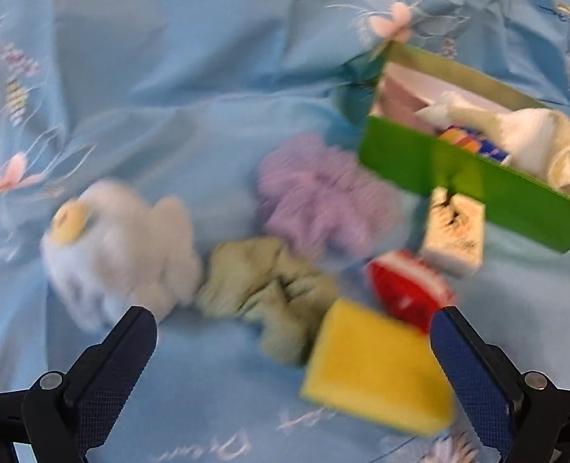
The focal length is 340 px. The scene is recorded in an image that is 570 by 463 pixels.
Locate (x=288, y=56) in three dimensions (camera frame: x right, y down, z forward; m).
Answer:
(0.003, -0.195, 0.343)

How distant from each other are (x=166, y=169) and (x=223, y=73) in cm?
13.1

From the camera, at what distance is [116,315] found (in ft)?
0.639

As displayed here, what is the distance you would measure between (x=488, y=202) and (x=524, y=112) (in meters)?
0.113

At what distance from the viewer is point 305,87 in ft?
1.238

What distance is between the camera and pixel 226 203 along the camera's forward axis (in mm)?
290

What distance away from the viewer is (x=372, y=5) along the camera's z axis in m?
0.318

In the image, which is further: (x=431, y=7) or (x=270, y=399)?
(x=431, y=7)

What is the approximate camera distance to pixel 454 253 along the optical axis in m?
0.244

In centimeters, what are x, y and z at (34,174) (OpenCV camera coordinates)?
(-26.7, -5.6, 28.5)

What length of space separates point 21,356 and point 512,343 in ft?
1.287

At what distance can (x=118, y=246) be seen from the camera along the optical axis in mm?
170

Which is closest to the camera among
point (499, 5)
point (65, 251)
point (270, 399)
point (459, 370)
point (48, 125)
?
point (459, 370)

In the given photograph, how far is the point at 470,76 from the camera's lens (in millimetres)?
363

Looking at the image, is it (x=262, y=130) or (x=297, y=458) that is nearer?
(x=297, y=458)

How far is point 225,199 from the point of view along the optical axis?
29.3 centimetres

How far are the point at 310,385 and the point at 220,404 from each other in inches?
2.85

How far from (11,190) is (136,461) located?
233mm

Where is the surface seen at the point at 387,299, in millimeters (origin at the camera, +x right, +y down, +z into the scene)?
(69, 47, 220)

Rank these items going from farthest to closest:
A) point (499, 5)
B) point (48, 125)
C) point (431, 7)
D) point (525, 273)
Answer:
1. point (499, 5)
2. point (431, 7)
3. point (48, 125)
4. point (525, 273)

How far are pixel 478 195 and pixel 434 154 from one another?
0.207 feet

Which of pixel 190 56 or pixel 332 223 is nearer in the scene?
pixel 332 223

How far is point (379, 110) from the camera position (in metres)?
0.377
